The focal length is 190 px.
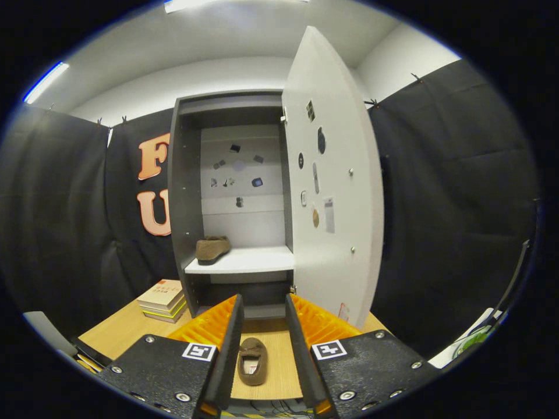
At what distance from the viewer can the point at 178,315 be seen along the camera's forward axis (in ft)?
1.857

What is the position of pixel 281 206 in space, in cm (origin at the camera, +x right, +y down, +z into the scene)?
(0.9, -1.6, 80.6)

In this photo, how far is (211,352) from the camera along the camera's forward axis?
2.32 inches

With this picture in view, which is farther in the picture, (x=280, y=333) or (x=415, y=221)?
(x=415, y=221)

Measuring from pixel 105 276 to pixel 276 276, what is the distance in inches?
41.22

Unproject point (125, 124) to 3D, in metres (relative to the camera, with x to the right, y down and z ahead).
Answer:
(-1.061, -0.723, 0.881)

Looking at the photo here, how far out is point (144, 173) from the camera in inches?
34.00

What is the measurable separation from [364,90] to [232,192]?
1322mm

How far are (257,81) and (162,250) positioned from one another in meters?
1.384

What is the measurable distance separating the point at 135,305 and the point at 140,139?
1085 millimetres

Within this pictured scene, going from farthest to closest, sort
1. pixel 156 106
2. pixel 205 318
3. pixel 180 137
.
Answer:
pixel 156 106 > pixel 180 137 > pixel 205 318

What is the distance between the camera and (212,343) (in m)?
0.074

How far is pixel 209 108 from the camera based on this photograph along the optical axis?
490 millimetres

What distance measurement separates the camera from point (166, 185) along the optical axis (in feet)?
2.818

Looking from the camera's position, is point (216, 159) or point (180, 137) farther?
point (216, 159)

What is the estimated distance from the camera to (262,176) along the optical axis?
2.632ft

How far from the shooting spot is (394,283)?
85.3 centimetres
